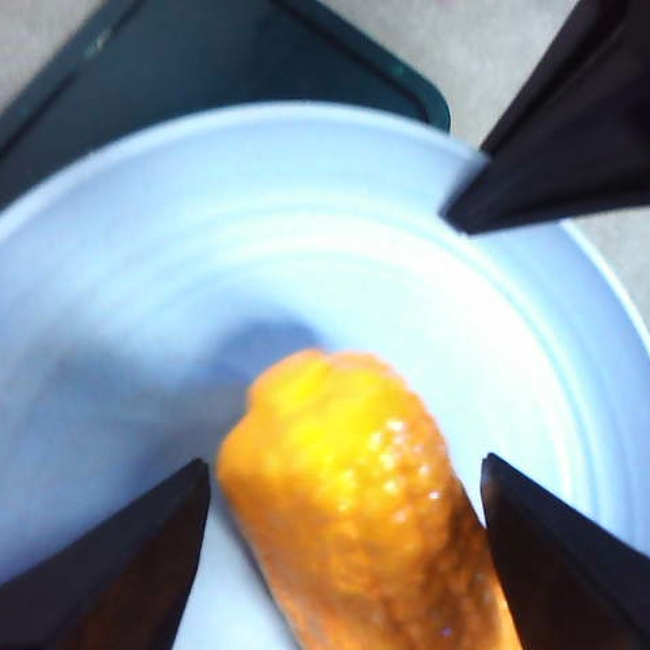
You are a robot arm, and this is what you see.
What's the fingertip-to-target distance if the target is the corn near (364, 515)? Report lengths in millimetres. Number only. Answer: 14
